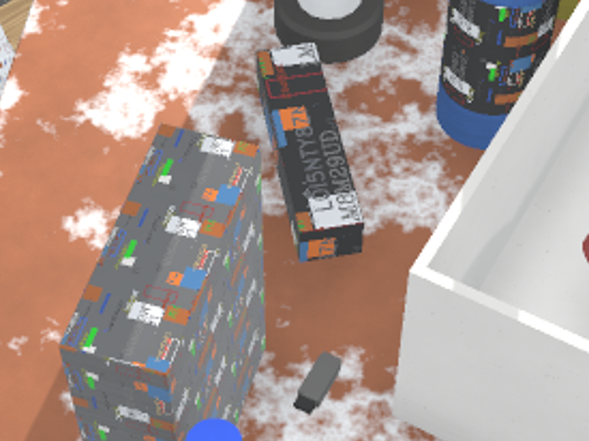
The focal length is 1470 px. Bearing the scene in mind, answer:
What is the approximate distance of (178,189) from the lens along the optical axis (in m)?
0.820

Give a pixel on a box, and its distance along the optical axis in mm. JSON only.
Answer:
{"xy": [168, 320], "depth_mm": 769}

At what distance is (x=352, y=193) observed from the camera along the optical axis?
3.431ft

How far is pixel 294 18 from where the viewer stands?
1.153 metres

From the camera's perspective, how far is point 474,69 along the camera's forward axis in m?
1.056

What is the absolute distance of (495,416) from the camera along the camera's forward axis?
3.002ft

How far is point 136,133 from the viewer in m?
1.129
